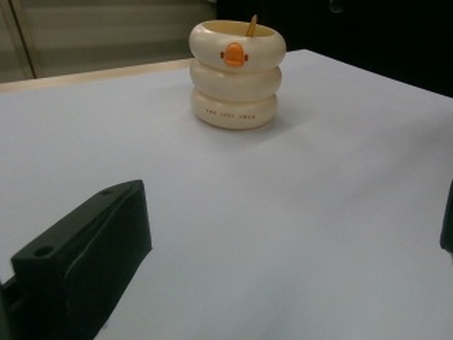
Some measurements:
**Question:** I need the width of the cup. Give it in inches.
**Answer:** 3.8 in

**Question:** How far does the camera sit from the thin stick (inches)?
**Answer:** 11.4 in

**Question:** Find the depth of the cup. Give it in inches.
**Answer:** 12.2 in

